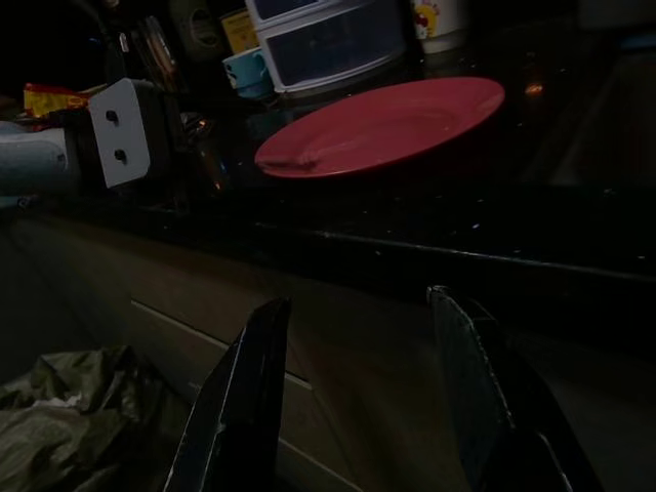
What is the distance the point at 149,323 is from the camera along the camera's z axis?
2.632 feet

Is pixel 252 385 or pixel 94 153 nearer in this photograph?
pixel 252 385

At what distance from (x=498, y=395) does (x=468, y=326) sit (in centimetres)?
1.7

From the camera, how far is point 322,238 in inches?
9.95

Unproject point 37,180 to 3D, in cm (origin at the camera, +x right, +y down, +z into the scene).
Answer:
(-17.3, -3.3, 24.8)

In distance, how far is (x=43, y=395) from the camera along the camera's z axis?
2.961ft

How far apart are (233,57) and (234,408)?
32.70 inches

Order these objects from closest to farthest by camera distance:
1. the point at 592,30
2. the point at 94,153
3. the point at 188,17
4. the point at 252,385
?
1. the point at 252,385
2. the point at 94,153
3. the point at 592,30
4. the point at 188,17

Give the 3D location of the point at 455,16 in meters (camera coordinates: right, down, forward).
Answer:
(0.188, -0.319, 0.605)

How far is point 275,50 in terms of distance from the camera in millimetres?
653

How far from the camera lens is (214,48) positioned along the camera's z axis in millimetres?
837

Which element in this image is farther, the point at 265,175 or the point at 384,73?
the point at 384,73

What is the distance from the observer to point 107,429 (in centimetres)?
82.5

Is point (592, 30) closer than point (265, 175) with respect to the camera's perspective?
No

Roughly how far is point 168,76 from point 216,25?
0.459ft

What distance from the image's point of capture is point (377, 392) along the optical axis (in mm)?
385

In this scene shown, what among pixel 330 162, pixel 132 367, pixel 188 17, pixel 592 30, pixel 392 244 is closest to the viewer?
pixel 392 244

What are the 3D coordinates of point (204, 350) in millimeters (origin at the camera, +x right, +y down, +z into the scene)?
(-200, 187, 678)

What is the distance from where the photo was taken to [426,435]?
376 millimetres

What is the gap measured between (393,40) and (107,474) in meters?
0.954

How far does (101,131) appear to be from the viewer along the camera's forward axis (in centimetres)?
21.5

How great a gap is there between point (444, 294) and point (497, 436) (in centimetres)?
3.6

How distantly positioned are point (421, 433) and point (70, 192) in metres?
0.347
